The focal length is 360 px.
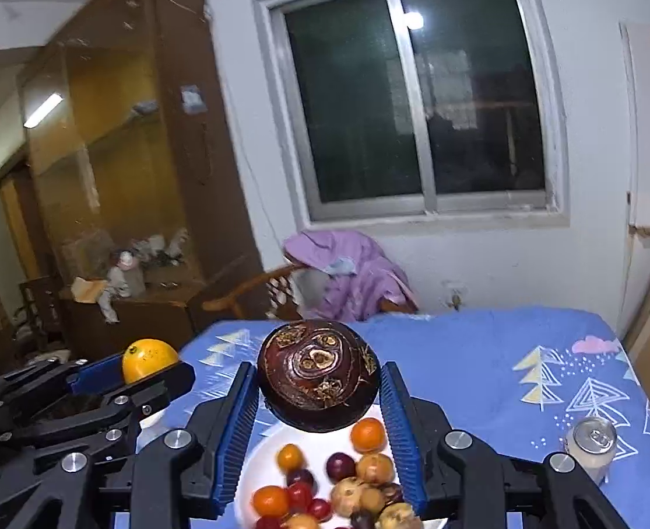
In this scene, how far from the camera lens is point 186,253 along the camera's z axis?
144.4 cm

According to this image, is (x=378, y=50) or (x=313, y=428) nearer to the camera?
(x=313, y=428)

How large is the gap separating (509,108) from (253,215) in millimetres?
1227

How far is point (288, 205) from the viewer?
157.5cm

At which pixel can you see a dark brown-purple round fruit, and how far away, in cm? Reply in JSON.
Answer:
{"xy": [318, 382], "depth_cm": 10.7}

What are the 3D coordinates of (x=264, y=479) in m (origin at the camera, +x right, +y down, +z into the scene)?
(-0.076, 0.268, 0.388)

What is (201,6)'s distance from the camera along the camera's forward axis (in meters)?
1.250

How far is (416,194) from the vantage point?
59.41 inches

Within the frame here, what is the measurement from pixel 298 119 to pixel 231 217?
21.19 inches

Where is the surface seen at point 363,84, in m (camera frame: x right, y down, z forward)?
(0.167, -0.774, 1.409)

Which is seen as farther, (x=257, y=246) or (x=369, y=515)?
(x=257, y=246)

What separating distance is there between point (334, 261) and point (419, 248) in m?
0.414

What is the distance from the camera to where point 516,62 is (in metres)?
1.132

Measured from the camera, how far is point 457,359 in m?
0.555

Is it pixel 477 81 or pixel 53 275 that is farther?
pixel 53 275

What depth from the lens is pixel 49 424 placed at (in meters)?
0.098

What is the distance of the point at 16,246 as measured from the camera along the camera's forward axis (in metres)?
3.213

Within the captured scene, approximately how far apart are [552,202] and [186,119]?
4.918 ft
